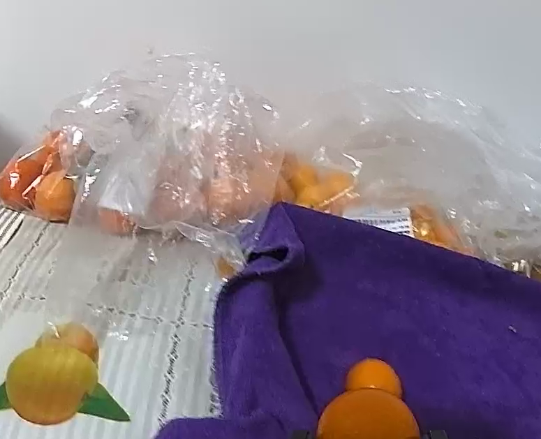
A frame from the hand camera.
**Question:** What depth does the camera see the point at (134,294) at? Use a full sentence.
**Answer:** The range from the camera to the point at (134,294) is 26.2 centimetres.

**Question:** What depth does the camera see the point at (102,179) at? Use a full sentence.
**Answer:** The range from the camera to the point at (102,179) is 28.6 centimetres.

**Question:** What depth does the camera see the point at (280,90) at? Use a full sentence.
**Answer:** The range from the camera to the point at (280,90) is 38.4 centimetres.

**Question:** What depth does the camera see the point at (505,190) at? Use a full sentence.
**Answer:** The range from the camera to the point at (505,190) is 35.6 centimetres.

**Question:** What depth does the camera see the point at (505,54) at? Use a full sentence.
**Answer:** The range from the camera to the point at (505,54) is 34.5 centimetres.

